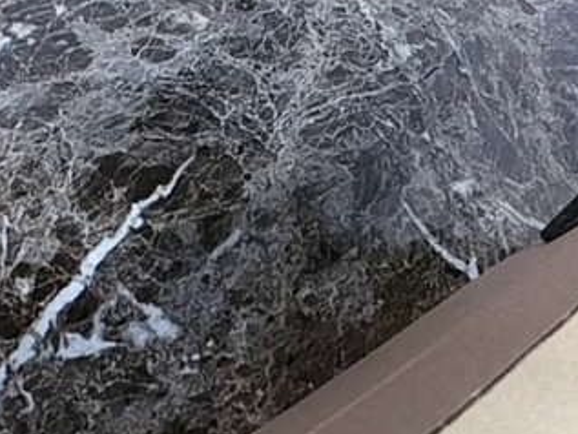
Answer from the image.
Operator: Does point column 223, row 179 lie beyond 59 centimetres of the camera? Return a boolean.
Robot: False
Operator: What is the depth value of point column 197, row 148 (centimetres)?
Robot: About 25.3 centimetres from the camera.
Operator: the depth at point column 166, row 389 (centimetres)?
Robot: About 21.1 centimetres.
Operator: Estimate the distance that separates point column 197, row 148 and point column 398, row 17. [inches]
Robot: Approximately 5.9 inches.
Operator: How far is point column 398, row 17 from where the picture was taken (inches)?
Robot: I'd estimate 13.1 inches.
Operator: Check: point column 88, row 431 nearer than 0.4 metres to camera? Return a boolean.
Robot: True
